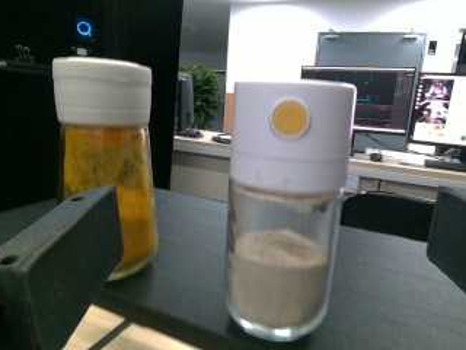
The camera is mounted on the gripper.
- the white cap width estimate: 4.1 cm
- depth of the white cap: 19.8 cm
